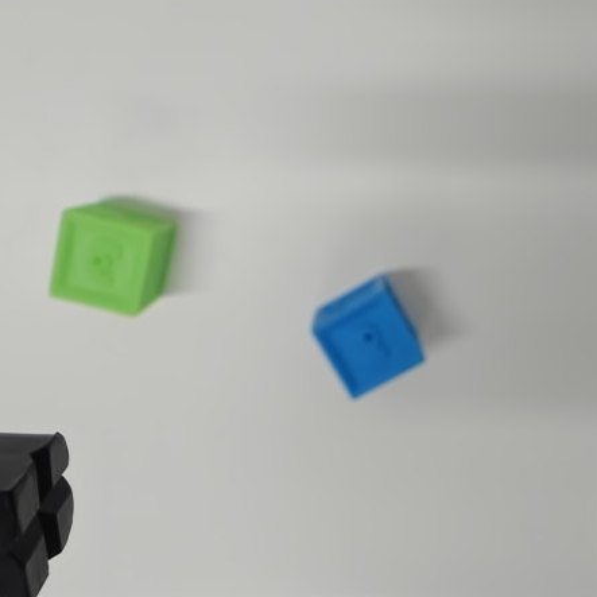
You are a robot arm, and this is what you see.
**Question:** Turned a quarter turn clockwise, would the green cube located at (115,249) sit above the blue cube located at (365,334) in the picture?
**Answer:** yes

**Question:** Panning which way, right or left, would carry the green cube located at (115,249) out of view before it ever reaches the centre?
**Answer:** right

